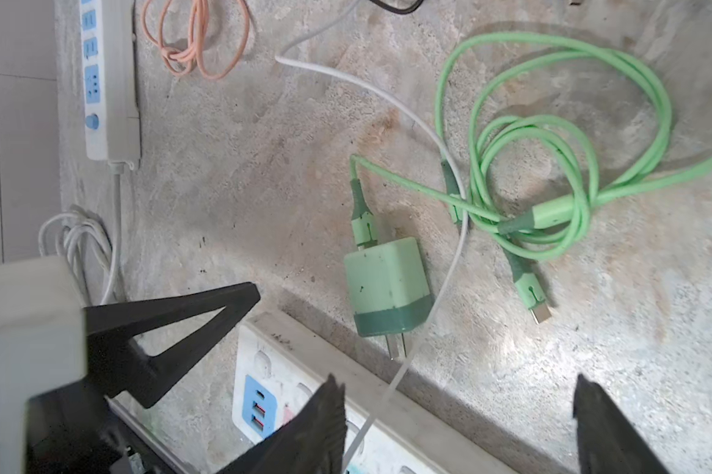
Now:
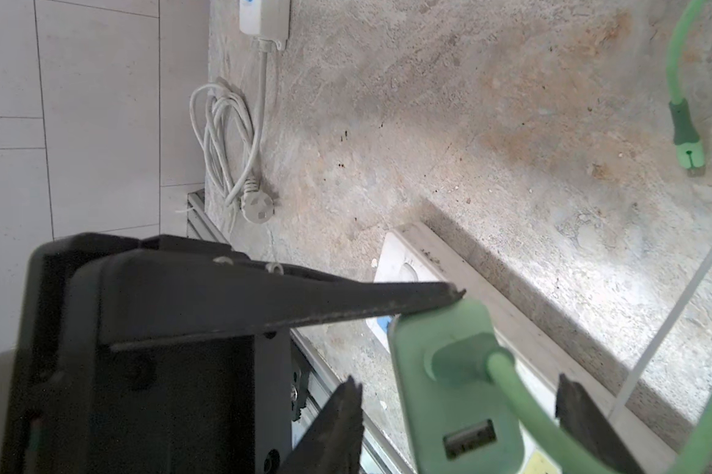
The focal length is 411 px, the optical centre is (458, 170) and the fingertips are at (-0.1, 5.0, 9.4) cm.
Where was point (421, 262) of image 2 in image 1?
[271, 346]
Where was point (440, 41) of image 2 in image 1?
[272, 144]
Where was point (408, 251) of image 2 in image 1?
[260, 339]
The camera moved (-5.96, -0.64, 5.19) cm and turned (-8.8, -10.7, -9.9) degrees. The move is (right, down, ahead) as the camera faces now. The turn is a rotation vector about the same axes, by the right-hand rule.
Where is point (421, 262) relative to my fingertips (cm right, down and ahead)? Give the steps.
Match in image 1: (271, 346)
Lens distortion: small
Corrected for the turn = (271, 346) rotated by (8.8, 10.7, 9.9) degrees = (344, 242)
Shift in x = 344 − 421 = -77 px
Pixels from centre = 344 − 458 = -114 px
Depth = (focal length × move right − pixels from centre × move ahead) / shift = (411 × (-5.96) − (-114) × 5.19) / (-77) = (-2449.56 − (-591.66)) / (-77) = -1857.9 / (-77) = 24.1 cm
Right of the camera ≈ -2.2 cm
Down from the camera ≈ 5.0 cm
Offset = (right, down, depth) − fingertips = (-2.2, 5.0, 24.1) − (-0.1, 5.0, 9.4) = (-2.1, 0.0, 14.7) cm
Would the fingertips close on that exact spot? no
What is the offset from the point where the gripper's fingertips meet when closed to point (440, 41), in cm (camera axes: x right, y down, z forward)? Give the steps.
Match in image 1: (272, 144)
Lens distortion: small
Corrected for the turn = (272, 144) rotated by (8.8, 10.7, 9.9) degrees = (367, 59)
Shift in x = 367 − 440 = -73 px
Pixels from centre = 367 − 458 = -91 px
Depth = (focal length × move right − pixels from centre × move ahead) / shift = (411 × (-5.96) − (-91) × 5.19) / (-73) = (-2449.56 − (-472.29)) / (-73) = -1977.27 / (-73) = 27.1 cm
Right of the camera ≈ -1.2 cm
Down from the camera ≈ -8.0 cm
Offset = (right, down, depth) − fingertips = (-1.2, -8.0, 27.1) − (-0.1, 5.0, 9.4) = (-1.1, -13.0, 17.7) cm
Would the fingertips close on that exact spot? no
